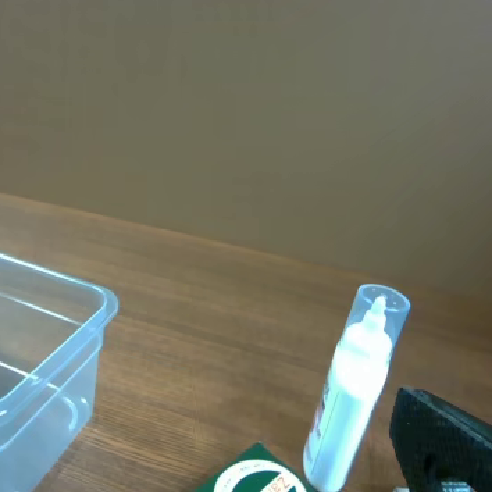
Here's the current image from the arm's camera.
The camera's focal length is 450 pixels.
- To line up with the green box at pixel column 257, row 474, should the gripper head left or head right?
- Right.
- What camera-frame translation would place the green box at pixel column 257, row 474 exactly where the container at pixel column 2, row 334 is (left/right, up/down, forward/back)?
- Left 7.6 in, up 2.6 in, forward 3.6 in.
